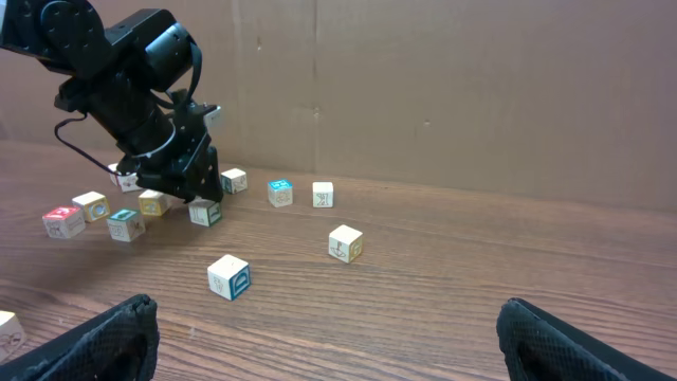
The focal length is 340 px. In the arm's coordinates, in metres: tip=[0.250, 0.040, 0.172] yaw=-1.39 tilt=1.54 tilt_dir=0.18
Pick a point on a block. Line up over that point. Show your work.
Block: pixel (229, 275)
Where the gripper would land: below the picture
Error right in the picture: about -0.102 m
Error up in the picture: about 0.195 m
Picture right, in the arm's axes = (cos(yaw), sin(yaw)) = (cos(-1.39), sin(-1.39)) = (0.180, -0.984)
Picture up, in the arm's axes = (-sin(yaw), cos(yaw)) = (0.984, 0.180)
Move = error right * picture right + error up * picture up = -0.102 * (0.180, -0.984) + 0.195 * (0.984, 0.180) = (0.174, 0.135) m
Target = tip + move = (0.250, 0.040) + (0.174, 0.135) = (0.424, 0.175) m
Length of the move = sqrt(0.174^2 + 0.135^2) = 0.220 m
Already lined up (within 0.02 m)? 0.220 >= 0.02, so no
